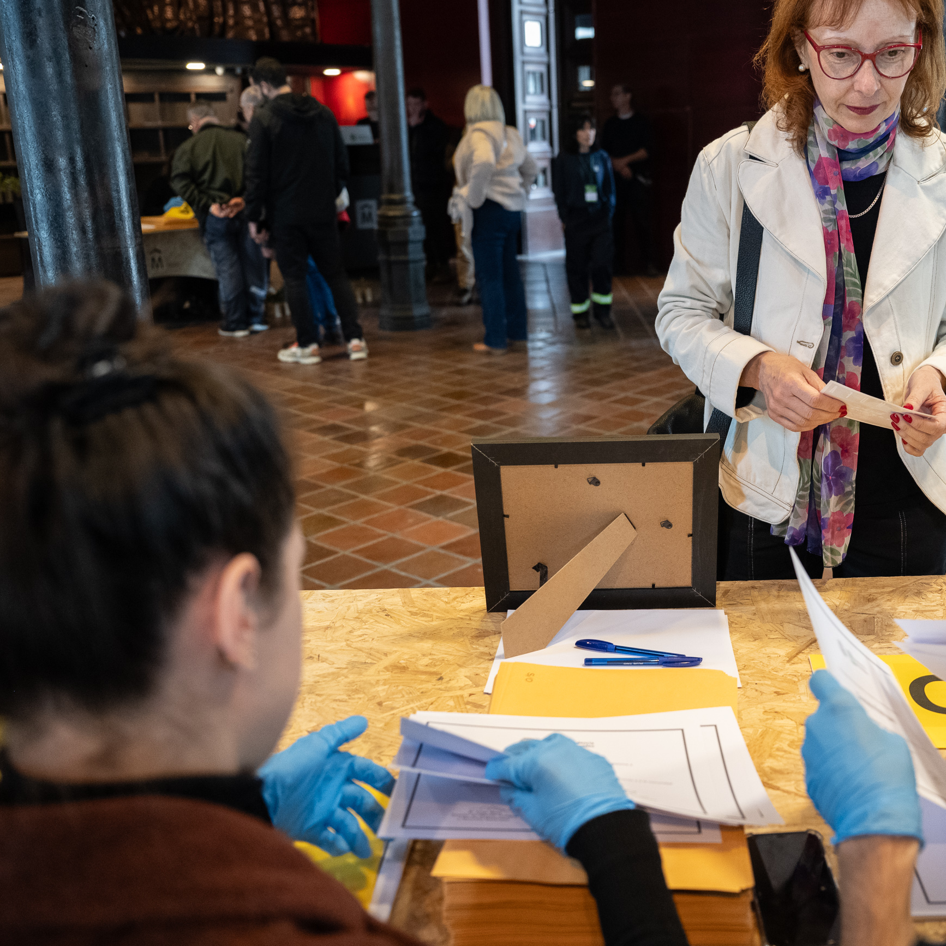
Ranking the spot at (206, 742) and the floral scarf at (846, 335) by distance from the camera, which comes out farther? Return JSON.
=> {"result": "floral scarf at (846, 335)"}
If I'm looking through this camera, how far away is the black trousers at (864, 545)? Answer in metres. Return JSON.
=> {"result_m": 1.71}
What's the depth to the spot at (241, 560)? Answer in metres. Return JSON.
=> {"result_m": 0.80}
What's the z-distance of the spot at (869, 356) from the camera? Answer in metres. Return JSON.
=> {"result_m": 1.67}
